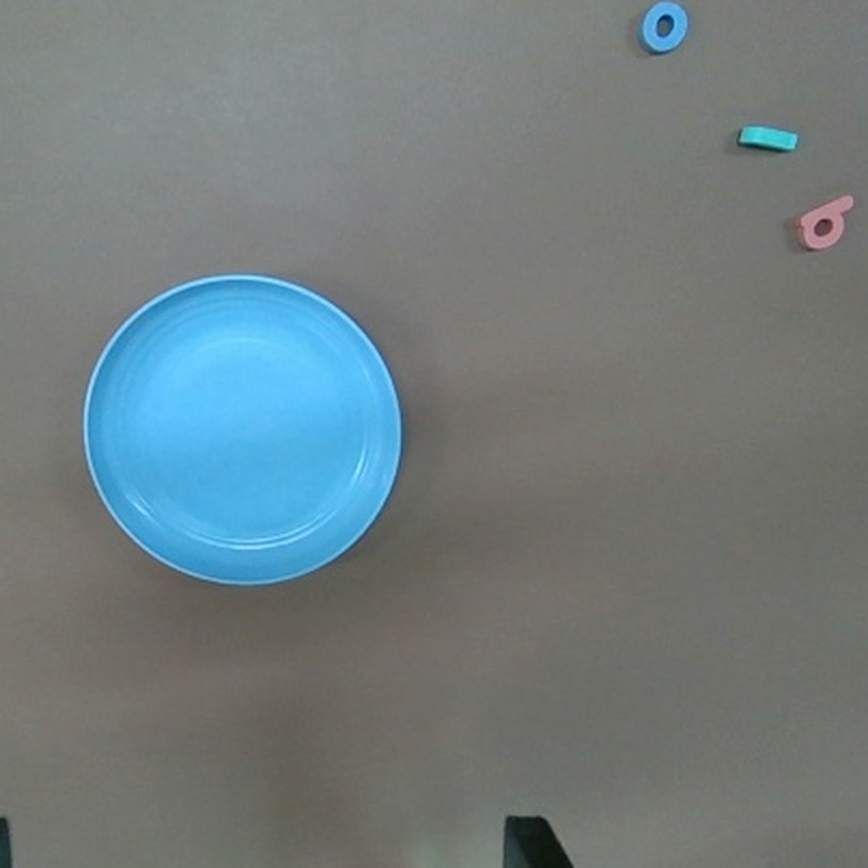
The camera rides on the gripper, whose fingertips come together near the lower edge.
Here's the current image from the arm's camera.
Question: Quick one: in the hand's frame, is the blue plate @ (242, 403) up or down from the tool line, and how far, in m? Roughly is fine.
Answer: Shift 0.10 m up.

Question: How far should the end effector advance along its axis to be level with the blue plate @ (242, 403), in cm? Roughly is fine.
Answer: 38 cm in the pointing direction.

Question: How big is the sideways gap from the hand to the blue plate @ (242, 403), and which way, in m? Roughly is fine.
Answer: 0.04 m to the left, roughly.

